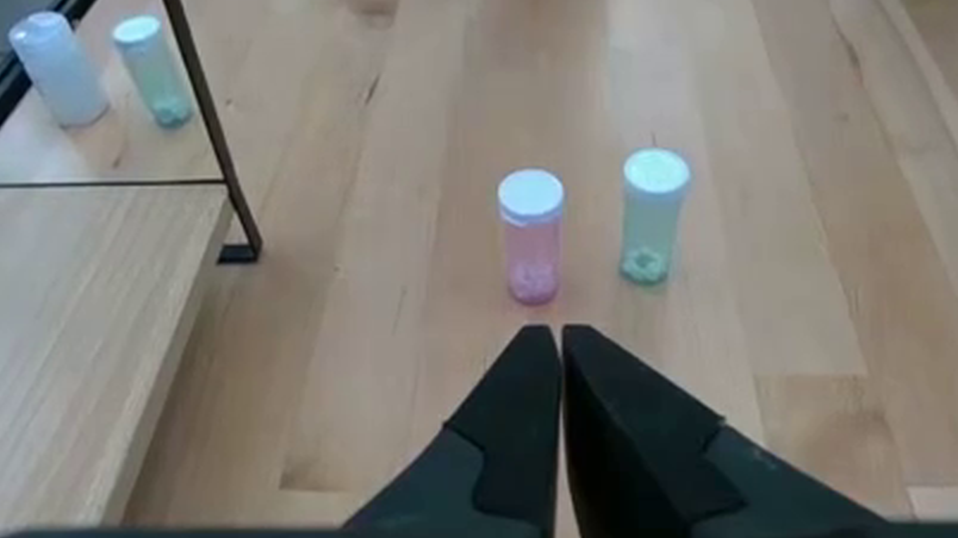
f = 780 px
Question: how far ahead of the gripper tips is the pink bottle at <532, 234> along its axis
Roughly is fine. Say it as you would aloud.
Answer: two hundred two millimetres

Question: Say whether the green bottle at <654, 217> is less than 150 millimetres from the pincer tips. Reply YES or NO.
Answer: NO

